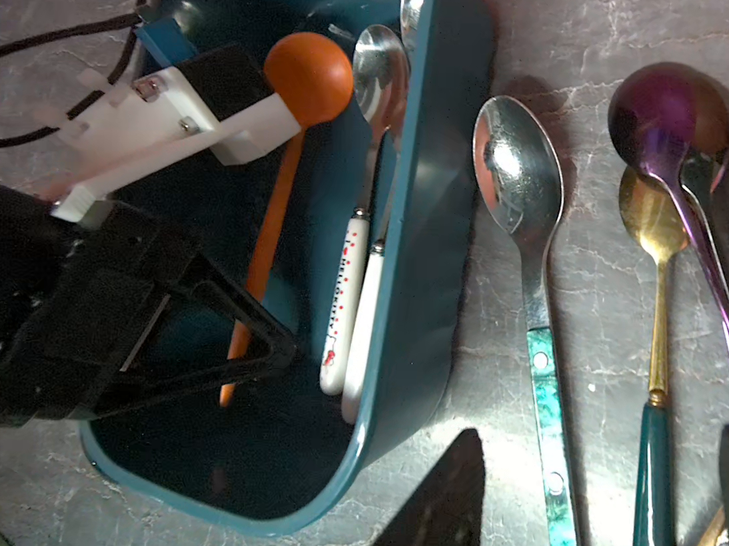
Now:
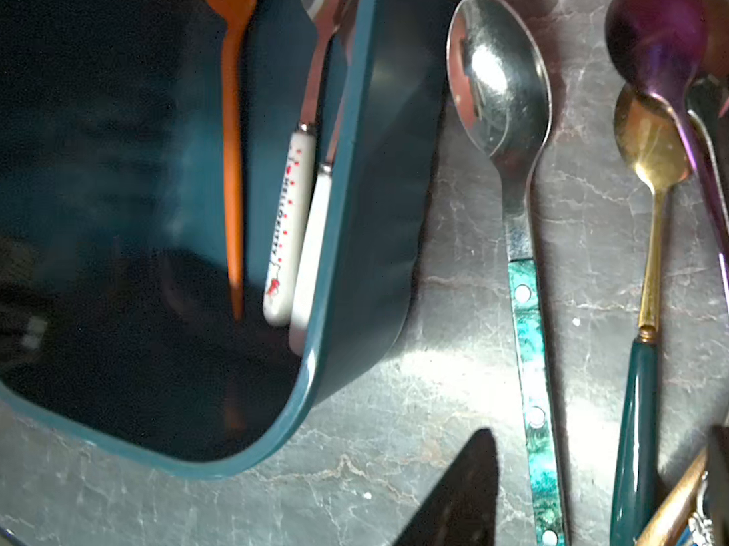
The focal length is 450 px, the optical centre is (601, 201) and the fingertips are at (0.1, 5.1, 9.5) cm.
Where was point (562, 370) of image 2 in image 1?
[580, 436]
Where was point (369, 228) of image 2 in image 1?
[414, 296]
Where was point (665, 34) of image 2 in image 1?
[660, 120]
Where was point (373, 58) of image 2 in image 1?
[418, 148]
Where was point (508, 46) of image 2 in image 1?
[524, 139]
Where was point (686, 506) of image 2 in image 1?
out of view
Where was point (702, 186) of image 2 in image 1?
[700, 254]
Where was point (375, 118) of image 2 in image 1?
[420, 200]
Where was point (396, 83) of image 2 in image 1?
[438, 170]
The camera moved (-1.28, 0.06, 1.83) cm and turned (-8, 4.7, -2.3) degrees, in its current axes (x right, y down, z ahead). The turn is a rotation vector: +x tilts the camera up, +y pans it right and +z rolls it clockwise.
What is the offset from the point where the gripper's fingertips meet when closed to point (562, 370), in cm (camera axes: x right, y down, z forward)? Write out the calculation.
Same point in image 1: (580, 436)
Lens distortion: small
With the camera's turn undone = (580, 436) rotated by (8, -4.7, 2.3) degrees = (537, 361)
Parallax in x = 537 − 562 = -25 px
Pixels from centre = 537 − 601 = -64 px
Depth = (focal length × move right − pixels from centre × move ahead) ÷ parallax = (450 × (-1.28) − (-64) × 1.83) ÷ (-25) = (-576 − (-117.12)) ÷ (-25) = -458.88 ÷ (-25) = 18.4 cm
Right of the camera ≈ -1.6 cm
Down from the camera ≈ 6.5 cm
From the fingertips = (right, down, depth) − fingertips = (-1.6, 6.5, 18.4) − (0.1, 5.1, 9.5) = (-1.7, 1.4, 8.9) cm
If I closed now, would that point be between the fingertips? no
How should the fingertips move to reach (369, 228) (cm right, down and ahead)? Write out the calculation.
Same point in image 1: (414, 296)
Lens distortion: small
With the camera's turn undone = (414, 296) rotated by (8, -4.7, 2.3) degrees = (371, 226)
Parallax in x = 371 − 369 = 2 px, too small to triangulate
Depth by eye ≈ 14.7 cm
Right of the camera = (x − centre x) × depth ÷ focal length = (369 − 601) × 14.7 ÷ 450 = -7.6 cm
Down from the camera = (y − centre y) × depth ÷ focal length = (228 − 201) × 14.7 ÷ 450 = 0.9 cm
From the fingertips = (right, down, depth) − fingertips = (-7.6, 0.9, 14.7) − (0.1, 5.1, 9.5) = (-7.7, -4.2, 5.2) cm
If I closed now, would that point be between the fingertips? no
